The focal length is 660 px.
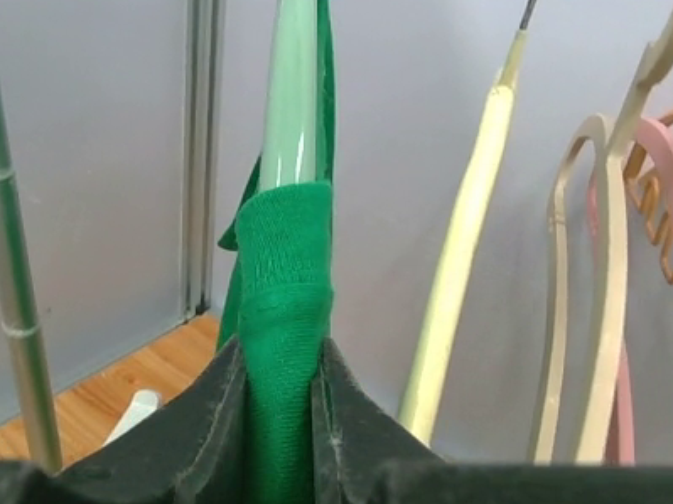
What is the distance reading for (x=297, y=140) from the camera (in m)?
0.143

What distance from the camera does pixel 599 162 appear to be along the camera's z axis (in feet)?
1.057

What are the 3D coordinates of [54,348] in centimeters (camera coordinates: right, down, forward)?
(-33.4, 11.4, 76.0)

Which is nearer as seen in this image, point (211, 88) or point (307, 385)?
point (307, 385)

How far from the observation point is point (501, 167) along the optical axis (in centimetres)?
59.0

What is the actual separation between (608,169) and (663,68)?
0.048 metres

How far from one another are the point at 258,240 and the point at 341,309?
649 mm

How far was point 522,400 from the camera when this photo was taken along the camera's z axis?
65.8cm

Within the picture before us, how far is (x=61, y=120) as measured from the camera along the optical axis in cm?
64.6

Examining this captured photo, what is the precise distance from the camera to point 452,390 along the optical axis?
70.9cm

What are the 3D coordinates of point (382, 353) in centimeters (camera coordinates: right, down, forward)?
(5.2, 11.6, 75.4)

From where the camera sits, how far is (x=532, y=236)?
0.593 m

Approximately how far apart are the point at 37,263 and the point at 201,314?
0.266 meters

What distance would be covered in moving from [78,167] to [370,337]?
1.219 ft

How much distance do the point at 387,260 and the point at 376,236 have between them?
2.8 cm

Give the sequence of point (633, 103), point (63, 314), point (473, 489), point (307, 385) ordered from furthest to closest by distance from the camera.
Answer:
1. point (63, 314)
2. point (633, 103)
3. point (307, 385)
4. point (473, 489)

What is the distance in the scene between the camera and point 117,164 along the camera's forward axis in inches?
28.58

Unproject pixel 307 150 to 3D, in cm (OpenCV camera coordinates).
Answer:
(-0.6, -2.2, 14.3)

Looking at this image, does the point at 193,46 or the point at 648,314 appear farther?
the point at 193,46

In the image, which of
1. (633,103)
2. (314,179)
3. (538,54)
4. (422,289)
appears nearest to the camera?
(314,179)

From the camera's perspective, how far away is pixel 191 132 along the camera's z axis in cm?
78.5

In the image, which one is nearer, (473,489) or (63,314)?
(473,489)

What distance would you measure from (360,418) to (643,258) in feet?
1.675
